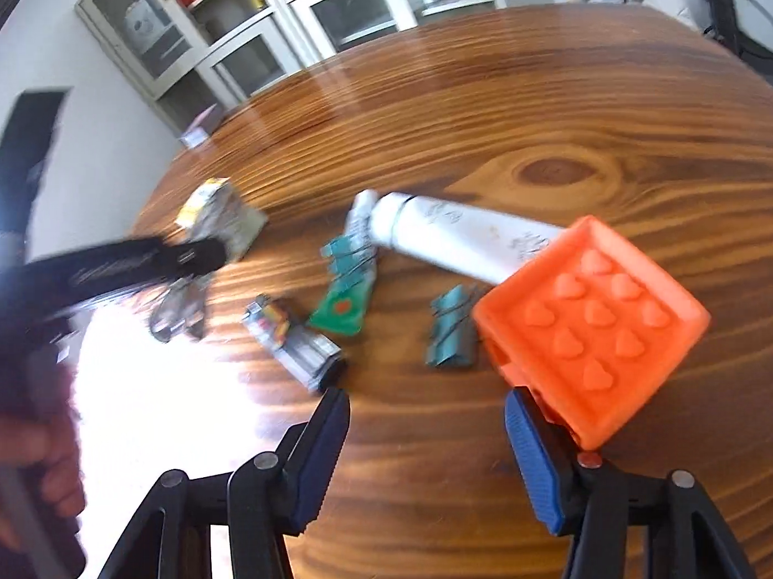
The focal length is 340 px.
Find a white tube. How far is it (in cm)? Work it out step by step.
Location: (461, 237)
Endpoints: (450, 270), (467, 205)
Span in pixels = √((467 − 450)² + (270 − 205)²) = 67 px
Real span ≈ 3.4 cm
Depth = focal length × real span ÷ span in pixels = 340 × 3.4 ÷ 67 = 17.3 cm
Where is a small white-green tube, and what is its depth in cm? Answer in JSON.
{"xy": [349, 282], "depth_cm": 17.6}
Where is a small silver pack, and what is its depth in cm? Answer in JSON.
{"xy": [297, 340], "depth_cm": 16.6}
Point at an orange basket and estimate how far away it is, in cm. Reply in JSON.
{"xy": [591, 328], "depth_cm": 8.9}
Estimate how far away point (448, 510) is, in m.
0.12
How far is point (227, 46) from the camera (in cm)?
93.8
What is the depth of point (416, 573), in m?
0.11
